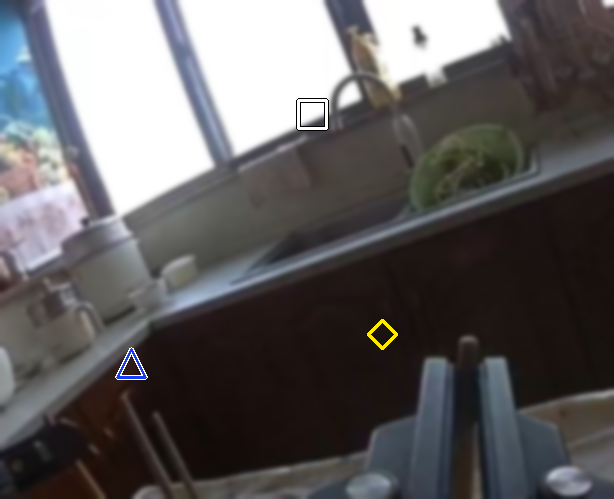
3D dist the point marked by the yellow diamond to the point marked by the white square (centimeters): 99
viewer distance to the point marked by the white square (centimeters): 198
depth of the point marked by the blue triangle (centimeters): 143
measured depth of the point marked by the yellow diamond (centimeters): 127
